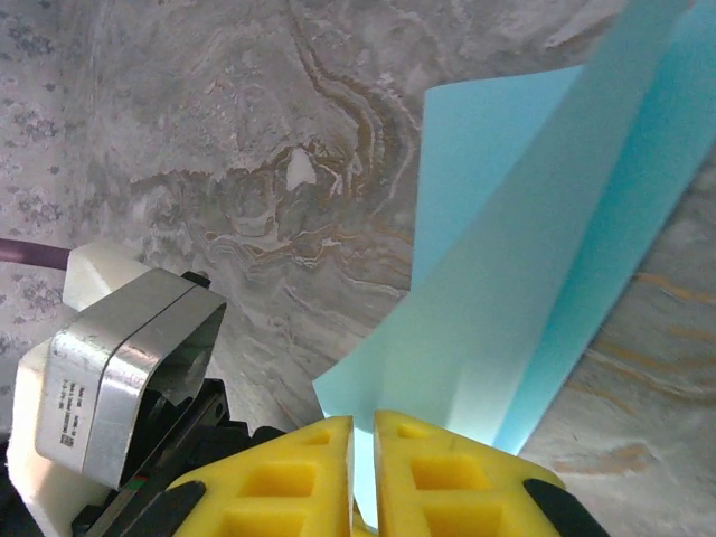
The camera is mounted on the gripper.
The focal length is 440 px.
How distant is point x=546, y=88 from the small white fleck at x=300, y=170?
~10.8 centimetres
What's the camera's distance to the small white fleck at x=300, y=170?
~18.9 centimetres
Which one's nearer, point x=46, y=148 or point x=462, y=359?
point x=462, y=359
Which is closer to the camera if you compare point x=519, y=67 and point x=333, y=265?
point x=519, y=67
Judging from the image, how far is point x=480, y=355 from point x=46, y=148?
~68.6 centimetres
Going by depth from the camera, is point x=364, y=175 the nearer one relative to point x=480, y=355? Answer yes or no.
no
